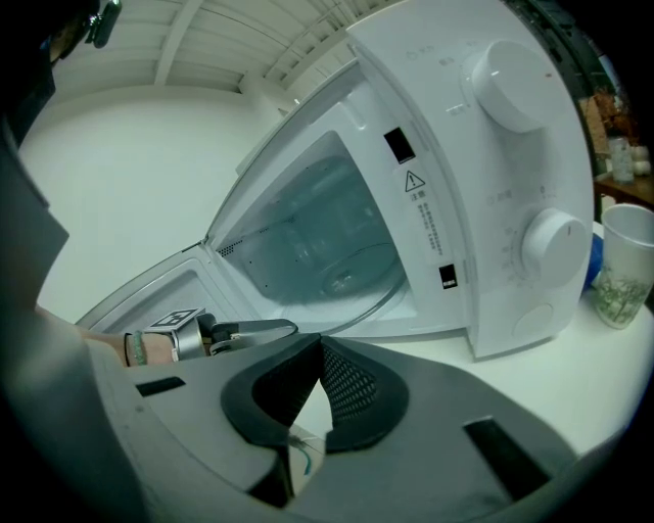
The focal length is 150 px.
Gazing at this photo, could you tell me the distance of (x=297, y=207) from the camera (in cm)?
39.7

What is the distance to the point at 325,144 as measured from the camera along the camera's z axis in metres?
0.111

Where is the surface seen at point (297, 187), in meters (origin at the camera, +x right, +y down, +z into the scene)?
(-0.058, -0.144, 0.287)

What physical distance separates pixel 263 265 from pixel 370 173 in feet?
1.012

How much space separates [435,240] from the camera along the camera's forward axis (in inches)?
3.85

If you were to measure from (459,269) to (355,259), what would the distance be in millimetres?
281

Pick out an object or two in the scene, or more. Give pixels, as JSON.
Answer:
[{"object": "glass turntable plate", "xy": [335, 274]}, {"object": "printed cup", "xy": [625, 268]}]

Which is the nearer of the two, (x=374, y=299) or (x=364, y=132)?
(x=364, y=132)

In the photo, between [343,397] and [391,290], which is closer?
[343,397]

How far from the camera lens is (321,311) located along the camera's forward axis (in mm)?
247

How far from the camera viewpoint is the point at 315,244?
0.470m

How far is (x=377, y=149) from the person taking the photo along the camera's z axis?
89mm

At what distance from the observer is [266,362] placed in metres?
0.064

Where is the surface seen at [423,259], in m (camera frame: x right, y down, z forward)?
(0.075, 0.000, 0.109)

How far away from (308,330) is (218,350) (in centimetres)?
13.2

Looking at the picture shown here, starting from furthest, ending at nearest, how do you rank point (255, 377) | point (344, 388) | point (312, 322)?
point (312, 322) > point (344, 388) > point (255, 377)

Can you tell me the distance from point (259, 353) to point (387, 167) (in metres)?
0.137

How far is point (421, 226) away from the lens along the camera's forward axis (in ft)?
0.324
